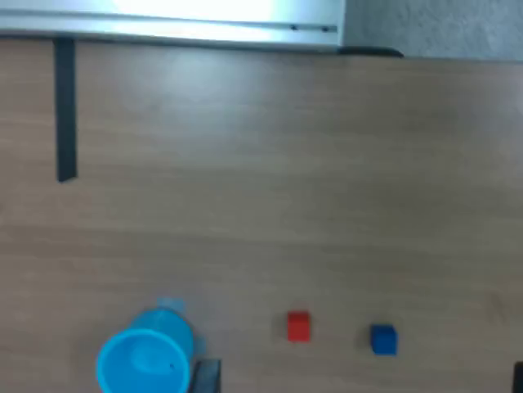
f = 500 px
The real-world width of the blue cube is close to 3 centimetres.
